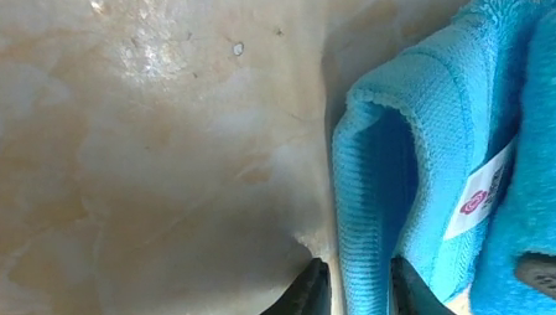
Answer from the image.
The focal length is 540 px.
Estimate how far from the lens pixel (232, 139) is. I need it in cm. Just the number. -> 11.3
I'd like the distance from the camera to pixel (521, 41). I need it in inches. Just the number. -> 4.8
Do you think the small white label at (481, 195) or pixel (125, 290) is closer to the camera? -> pixel (125, 290)
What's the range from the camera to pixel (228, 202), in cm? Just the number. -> 12.0
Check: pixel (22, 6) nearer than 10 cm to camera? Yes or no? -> Yes
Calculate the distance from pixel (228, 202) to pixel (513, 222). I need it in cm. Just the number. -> 7.7
